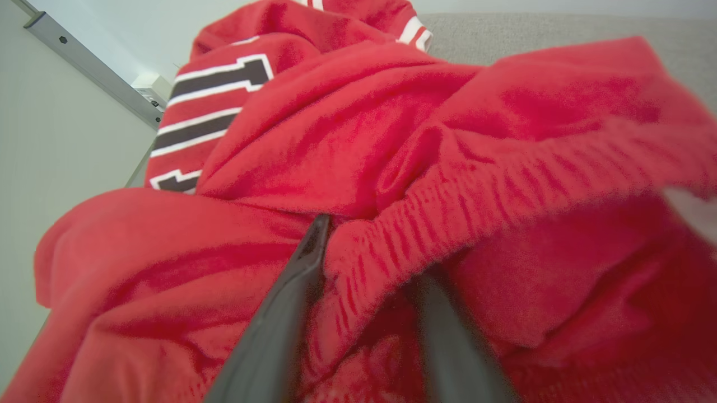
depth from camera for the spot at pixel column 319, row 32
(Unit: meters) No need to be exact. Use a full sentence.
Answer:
In camera coordinates, the spot at pixel column 319, row 32 has a depth of 0.15 m.
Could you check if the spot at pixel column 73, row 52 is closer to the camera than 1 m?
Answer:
yes
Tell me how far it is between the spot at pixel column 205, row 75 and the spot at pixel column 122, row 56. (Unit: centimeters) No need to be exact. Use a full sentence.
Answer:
The distance separating the spot at pixel column 205, row 75 and the spot at pixel column 122, row 56 is roughly 67 cm.
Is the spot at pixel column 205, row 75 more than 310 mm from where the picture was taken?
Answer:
no
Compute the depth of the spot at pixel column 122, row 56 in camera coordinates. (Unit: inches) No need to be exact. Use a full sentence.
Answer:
Seen from the camera, the spot at pixel column 122, row 56 lies at a depth of 22 in.
